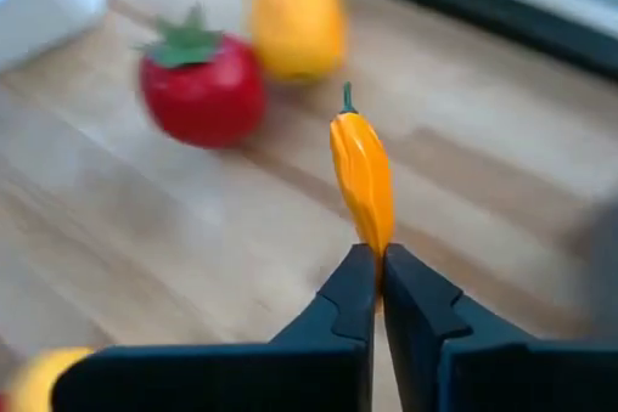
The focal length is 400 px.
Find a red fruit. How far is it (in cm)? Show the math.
Position in the image: (200, 75)
Edges: (164, 130), (235, 39)
Apparent size = √((235 - 164)² + (130 - 39)²) = 115 px
Real size ≈ 6.1 cm
Depth = focal length × real size / apparent size = 400 × 6.1 / 115 = 21.2 cm
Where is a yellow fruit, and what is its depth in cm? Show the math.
Position in the image: (297, 17)
Edges: (251, 27), (346, 27)
Apparent size = 346 - 251 = 95 px
Real size ≈ 5.3 cm
Depth = focal length × real size / apparent size = 400 × 5.3 / 95 = 22.3 cm
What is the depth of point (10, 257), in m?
0.26
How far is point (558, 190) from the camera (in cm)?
21.0
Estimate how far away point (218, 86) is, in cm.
19.9
